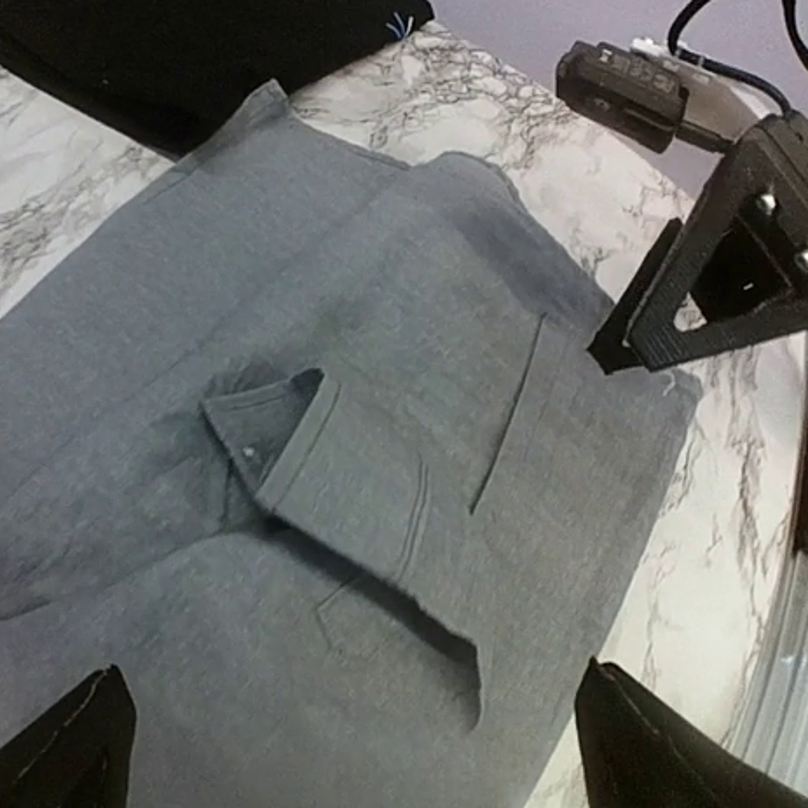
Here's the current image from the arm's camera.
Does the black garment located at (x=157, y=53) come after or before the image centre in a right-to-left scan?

after

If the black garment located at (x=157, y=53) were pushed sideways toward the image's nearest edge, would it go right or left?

left

